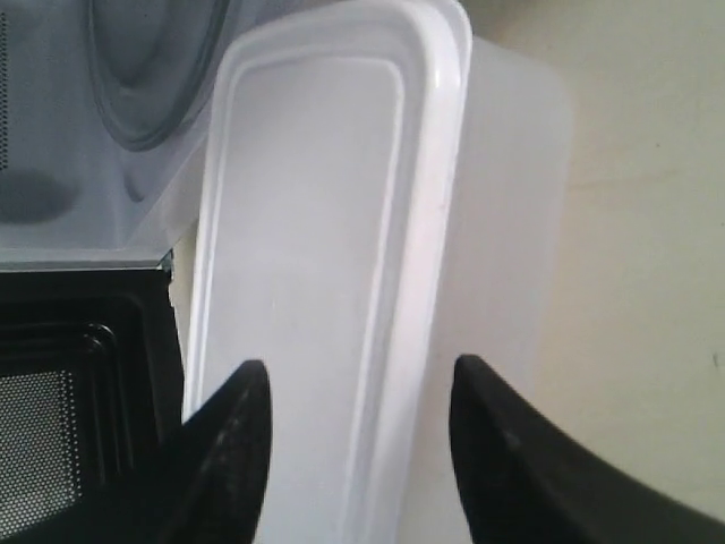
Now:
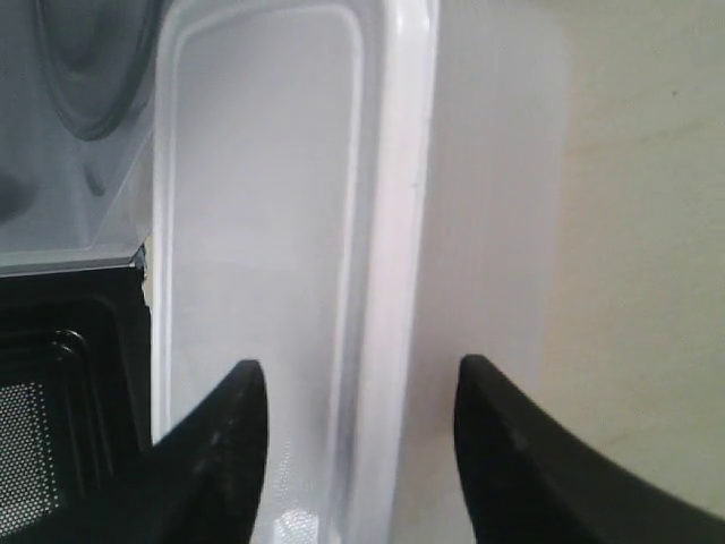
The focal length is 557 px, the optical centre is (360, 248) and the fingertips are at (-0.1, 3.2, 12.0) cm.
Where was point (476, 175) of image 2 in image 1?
[490, 203]
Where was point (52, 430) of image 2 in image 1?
[78, 415]
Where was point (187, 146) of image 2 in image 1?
[238, 162]
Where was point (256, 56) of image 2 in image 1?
[310, 91]
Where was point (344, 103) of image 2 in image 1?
[386, 138]
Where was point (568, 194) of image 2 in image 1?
[566, 223]
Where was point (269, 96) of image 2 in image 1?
[319, 126]
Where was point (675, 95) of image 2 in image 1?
[658, 147]
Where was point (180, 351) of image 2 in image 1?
[216, 343]
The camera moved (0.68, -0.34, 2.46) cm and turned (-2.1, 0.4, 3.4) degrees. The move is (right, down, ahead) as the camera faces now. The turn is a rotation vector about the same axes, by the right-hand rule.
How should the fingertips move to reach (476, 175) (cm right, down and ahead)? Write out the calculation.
Match in image 1: (490, 203)
Lens distortion: small
With the camera's turn undone = (490, 203) rotated by (2.1, -0.4, -3.4) degrees = (483, 175)
Parallax in x = 483 − 476 = 7 px, too small to triangulate
Estimated depth ≈ 15.1 cm
Right of the camera = (x − centre x) × depth ÷ focal length = (476 − 360) × 15.1 ÷ 557 = 3.1 cm
Down from the camera = (y − centre y) × depth ÷ focal length = (175 − 248) × 15.1 ÷ 557 = -2.0 cm
From the fingertips = (right, down, depth) − fingertips = (3.1, -2.0, 15.1) − (-0.1, 3.2, 12.0) = (3.2, -5.2, 3.1) cm
Between the fingers? no
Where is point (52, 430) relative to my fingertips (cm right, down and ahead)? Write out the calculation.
Match in image 1: (78, 415)
Lens distortion: small
With the camera's turn undone = (78, 415) rotated by (2.1, -0.4, -3.4) degrees = (86, 410)
Parallax in x = 86 − 52 = 34 px
Pixels from centre = 86 − 360 = -274 px
Depth = (focal length × move right − pixels from centre × move ahead) ÷ parallax = (557 × 0.68 − (-274) × 2.46) ÷ 34 = (378.76 − (-674.04)) ÷ 34 = 1052.8 ÷ 34 = 31.0 cm
Right of the camera ≈ -17.0 cm
Down from the camera ≈ 10.0 cm
From the fingertips = (right, down, depth) − fingertips = (-17.0, 10.0, 31.0) − (-0.1, 3.2, 12.0) = (-16.9, 6.8, 19.0) cm
Between the fingers? no
